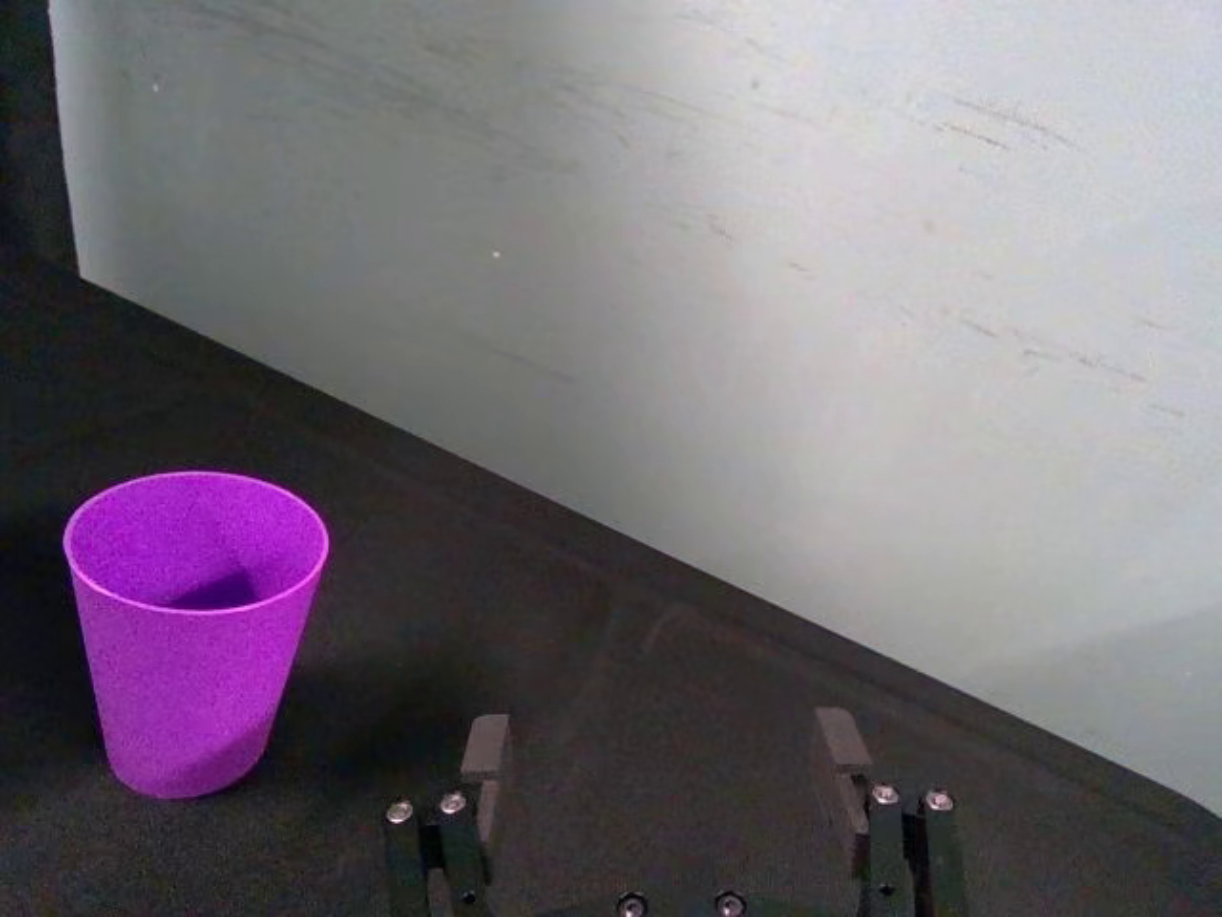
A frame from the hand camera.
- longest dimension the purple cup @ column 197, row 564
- 0.096 meters
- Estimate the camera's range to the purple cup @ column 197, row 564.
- 0.231 meters
